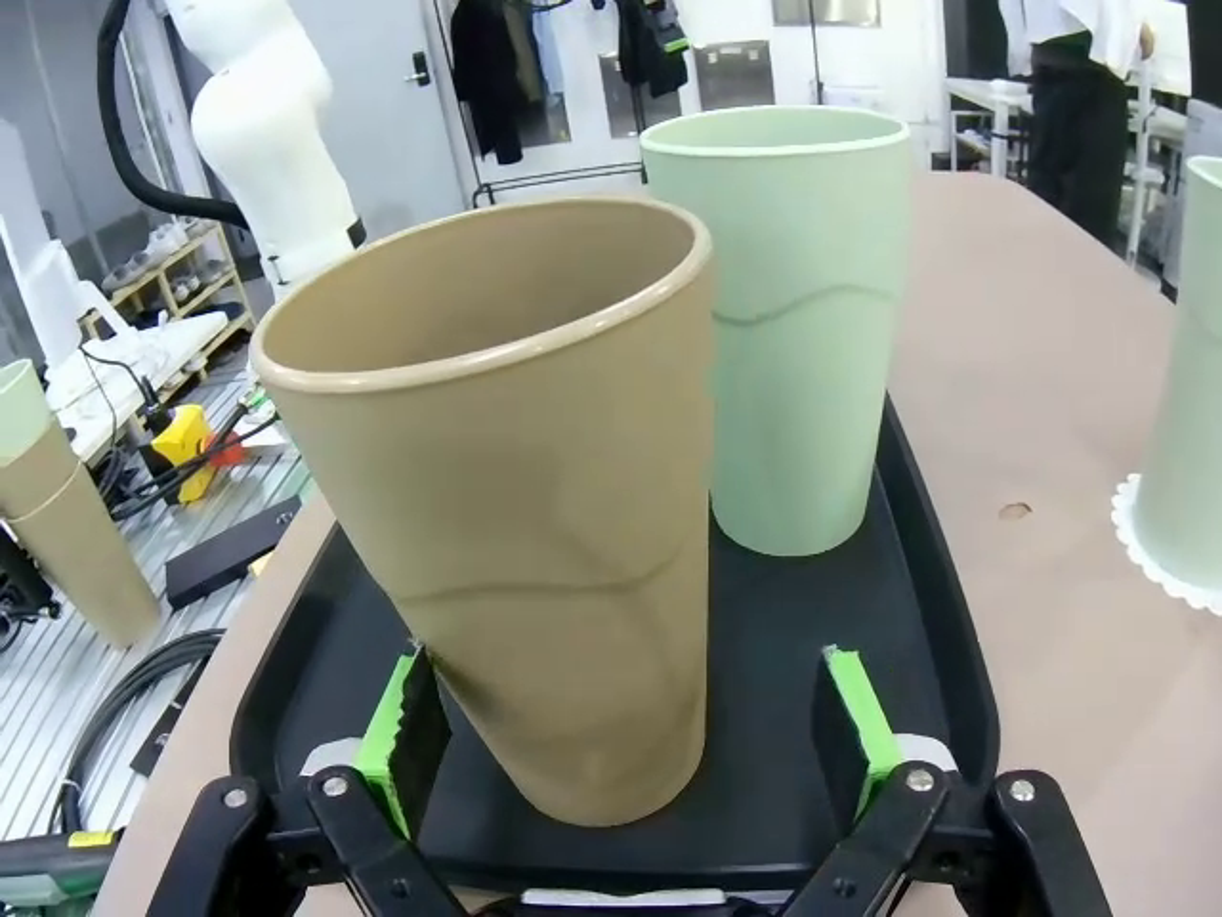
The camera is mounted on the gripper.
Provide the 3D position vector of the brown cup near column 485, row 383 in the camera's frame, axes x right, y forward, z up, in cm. (-1.6, 8.6, 1.2)
